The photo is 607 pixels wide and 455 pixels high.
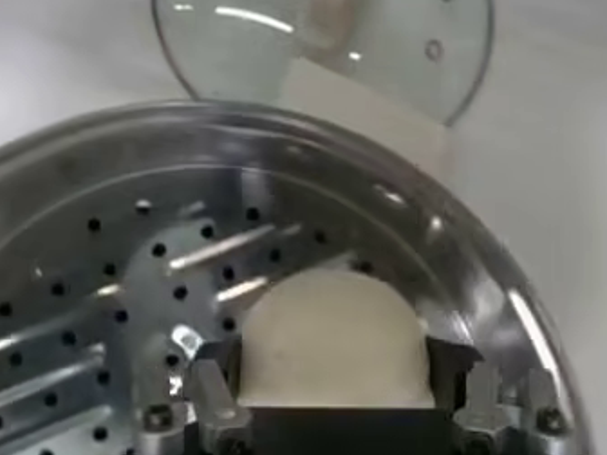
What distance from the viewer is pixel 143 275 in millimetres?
287

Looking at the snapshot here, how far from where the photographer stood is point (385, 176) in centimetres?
24.2

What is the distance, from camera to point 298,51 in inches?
18.45

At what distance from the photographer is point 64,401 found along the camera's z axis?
0.273 m

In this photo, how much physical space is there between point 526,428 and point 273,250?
0.165 m

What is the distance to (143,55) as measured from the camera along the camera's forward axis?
0.461 m

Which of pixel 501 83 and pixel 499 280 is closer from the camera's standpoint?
pixel 499 280

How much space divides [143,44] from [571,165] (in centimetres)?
36.1

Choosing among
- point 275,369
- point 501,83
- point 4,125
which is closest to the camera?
point 275,369

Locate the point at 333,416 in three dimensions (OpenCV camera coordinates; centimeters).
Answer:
(0.8, 5.1, 16.1)

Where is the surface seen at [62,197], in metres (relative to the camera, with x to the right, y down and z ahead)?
(-0.114, -0.014, 0.278)

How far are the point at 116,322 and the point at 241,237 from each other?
0.072 m

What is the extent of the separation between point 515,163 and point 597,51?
0.133 meters

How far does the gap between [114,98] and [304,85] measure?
24.6cm

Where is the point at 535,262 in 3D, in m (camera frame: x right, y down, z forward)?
(0.184, 0.028, 0.467)

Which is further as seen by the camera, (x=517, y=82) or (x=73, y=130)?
(x=517, y=82)

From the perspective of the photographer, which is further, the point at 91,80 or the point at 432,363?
the point at 91,80

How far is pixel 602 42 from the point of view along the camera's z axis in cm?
50.8

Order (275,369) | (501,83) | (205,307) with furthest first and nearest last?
1. (501,83)
2. (205,307)
3. (275,369)

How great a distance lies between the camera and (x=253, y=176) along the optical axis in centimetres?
28.4

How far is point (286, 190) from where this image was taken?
0.954 ft

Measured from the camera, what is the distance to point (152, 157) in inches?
10.61

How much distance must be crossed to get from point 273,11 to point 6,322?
0.317m
